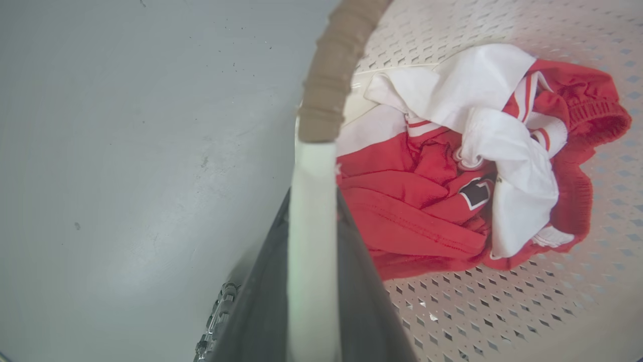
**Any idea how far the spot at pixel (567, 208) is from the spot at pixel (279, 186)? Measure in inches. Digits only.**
10.2

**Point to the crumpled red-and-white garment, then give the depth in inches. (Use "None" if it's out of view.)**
(432, 200), 8.4 in

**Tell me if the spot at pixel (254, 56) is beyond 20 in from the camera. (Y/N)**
N

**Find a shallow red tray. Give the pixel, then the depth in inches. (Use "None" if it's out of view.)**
None

